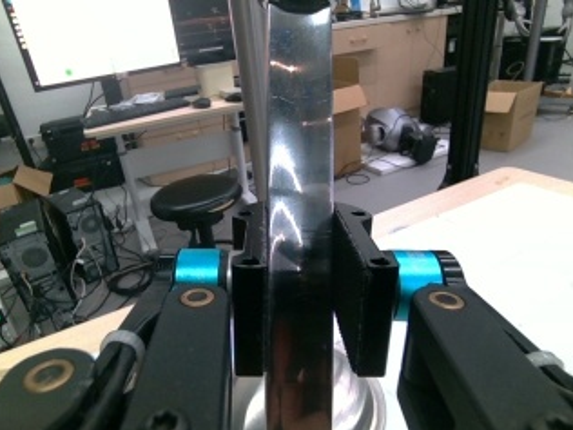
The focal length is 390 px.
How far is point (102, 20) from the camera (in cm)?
147.3
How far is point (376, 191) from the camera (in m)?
2.152
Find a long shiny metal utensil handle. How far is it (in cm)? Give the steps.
Pixel: (298, 182)
Edge pixels: (265, 217), (332, 217)
Size in pixels = 332 - 265 = 67 px
Physical size: about 1.6 cm
Distance = focal length * physical size / size in pixels = 390 * 1.6 / 67 = 9.3 cm
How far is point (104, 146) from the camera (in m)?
2.571
